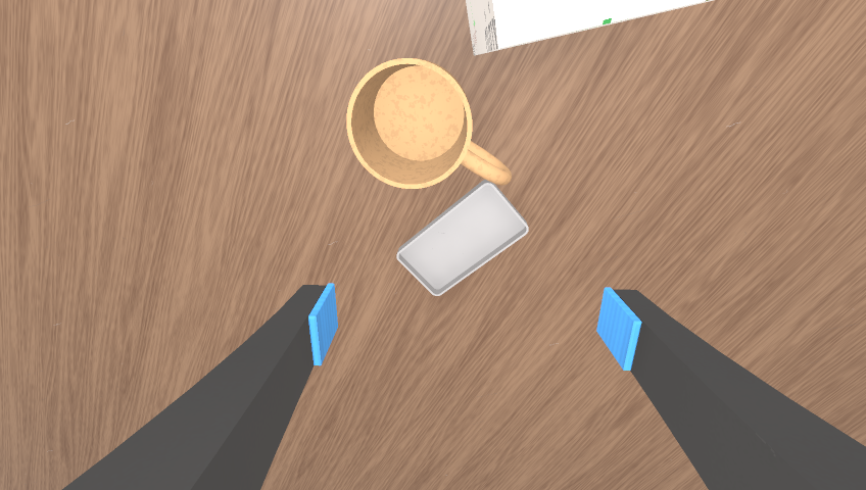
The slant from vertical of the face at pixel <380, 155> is 2 degrees.
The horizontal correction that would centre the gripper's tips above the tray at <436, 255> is 2.5in.
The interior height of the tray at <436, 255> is 0.3in.
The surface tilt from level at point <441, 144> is 0 degrees.
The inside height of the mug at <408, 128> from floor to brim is 2.1in.
